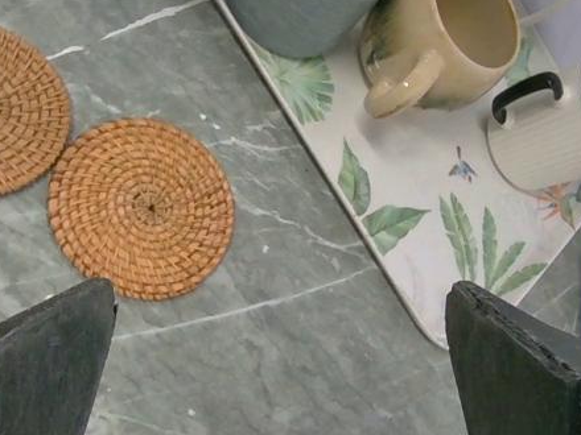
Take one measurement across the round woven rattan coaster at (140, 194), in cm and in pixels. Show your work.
Physical size ≈ 10.6 cm
Opposite edges: (57, 163), (225, 250)
Apparent size = √((225 - 57)² + (250 - 163)²) = 189 px
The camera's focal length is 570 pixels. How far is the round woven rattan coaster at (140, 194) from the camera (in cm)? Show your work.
Depth = focal length × physical size / apparent size = 570 × 10.6 / 189 = 32.0 cm
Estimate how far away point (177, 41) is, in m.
0.37
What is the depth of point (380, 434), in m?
0.38
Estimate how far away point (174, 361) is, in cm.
32.2
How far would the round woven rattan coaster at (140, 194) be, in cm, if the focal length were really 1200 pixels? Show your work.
Depth = focal length × physical size / apparent size = 1200 × 10.6 / 189 = 67.3 cm
